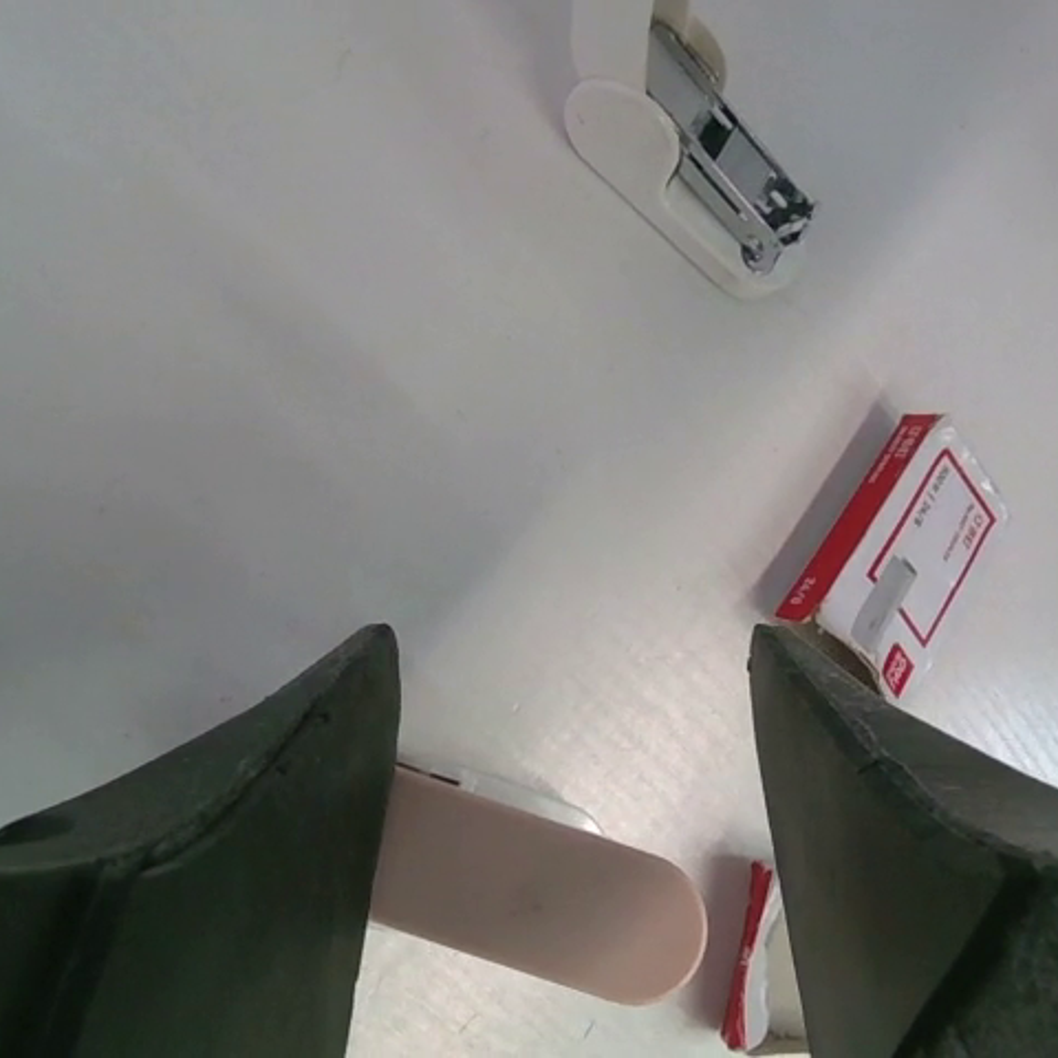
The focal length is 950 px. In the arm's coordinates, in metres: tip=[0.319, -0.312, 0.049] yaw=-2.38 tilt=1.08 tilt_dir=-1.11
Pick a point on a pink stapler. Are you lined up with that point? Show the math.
Pink stapler: at (538, 882)
Spot straight below the gripper: (477, 648)
Error right in the image ≈ -0.007 m (measured parallel to the ground, though from here the point appears right of the landing spot)
Error up in the image ≈ -0.035 m
Image right, in the arm's axes = (cos(yaw), sin(yaw)) = (cos(-2.38), sin(-2.38)) = (-0.724, -0.690)
Image up, in the arm's axes = (-sin(yaw), cos(yaw)) = (0.690, -0.724)
Move = error right × image right + error up × image up = -0.007 × (-0.724, -0.690) + (-0.035) × (0.690, -0.724) = (-0.019, 0.030) m
New position = tip + move = (0.319, -0.312) + (-0.019, 0.030) = (0.300, -0.282) m
Length of the move = √((-0.019)² + 0.030²) = 0.036 m
Lined up (within 0.02 m)? 0.036 ≥ 0.02, so no
